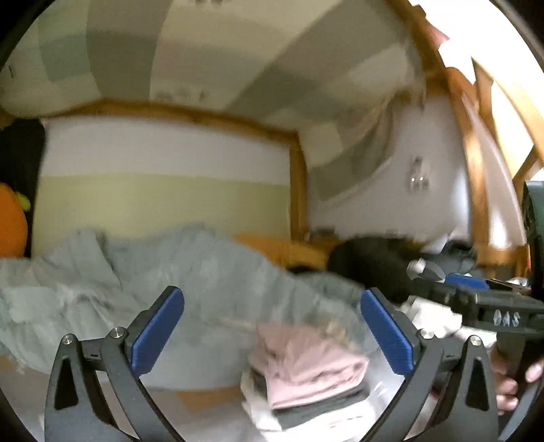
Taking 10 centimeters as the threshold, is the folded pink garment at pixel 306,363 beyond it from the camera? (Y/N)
Y
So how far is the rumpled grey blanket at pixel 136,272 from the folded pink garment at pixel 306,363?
62.0 centimeters
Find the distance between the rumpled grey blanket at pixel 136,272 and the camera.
59.3 centimeters
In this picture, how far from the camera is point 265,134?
110.4 centimeters
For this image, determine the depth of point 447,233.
59.8 centimeters
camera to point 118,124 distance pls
68.2 centimeters
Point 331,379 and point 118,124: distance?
113.2 centimeters
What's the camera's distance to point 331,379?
21.5 centimeters
